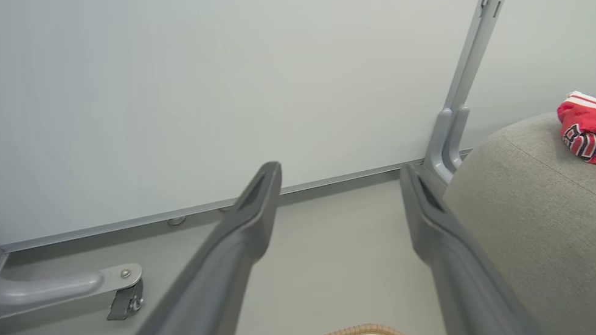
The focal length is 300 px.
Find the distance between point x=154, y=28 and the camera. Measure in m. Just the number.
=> 0.433
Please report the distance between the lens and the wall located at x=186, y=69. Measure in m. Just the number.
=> 0.480
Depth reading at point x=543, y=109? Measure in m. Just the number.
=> 0.887
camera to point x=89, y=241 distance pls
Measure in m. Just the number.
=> 0.668
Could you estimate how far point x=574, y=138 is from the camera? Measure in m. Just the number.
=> 0.359
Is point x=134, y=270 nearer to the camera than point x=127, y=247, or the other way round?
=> point x=134, y=270
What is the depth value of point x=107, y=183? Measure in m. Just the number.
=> 0.552
